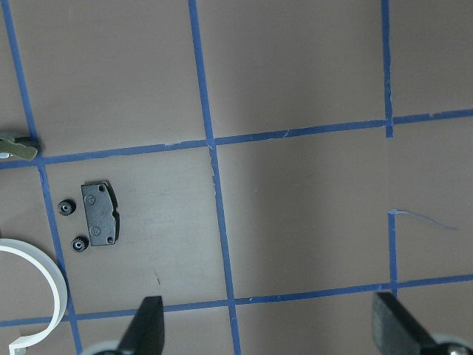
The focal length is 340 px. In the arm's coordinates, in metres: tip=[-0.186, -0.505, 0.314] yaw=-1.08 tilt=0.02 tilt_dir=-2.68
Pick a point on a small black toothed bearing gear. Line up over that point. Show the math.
Small black toothed bearing gear: at (66, 207)
Where the gripper would land: (249, 189)
Gap right in the image ≈ -0.256 m
Gap up in the image ≈ -0.019 m
Image right, in the arm's axes = (cos(yaw), sin(yaw)) = (cos(-1.08), sin(-1.08)) = (0.471, -0.882)
Image up, in the arm's axes = (-sin(yaw), cos(yaw)) = (0.882, 0.471)
Move = gap right × image right + gap up × image up = -0.256 × (0.471, -0.882) + (-0.019) × (0.882, 0.471) = (-0.137, 0.217) m
Target = tip + move = (-0.186, -0.505) + (-0.137, 0.217) = (-0.323, -0.288) m
Distance to move = √((-0.137)² + 0.217²) = 0.257 m
Lined up before the move (within 0.02 m)? 0.257 ≥ 0.02, so no
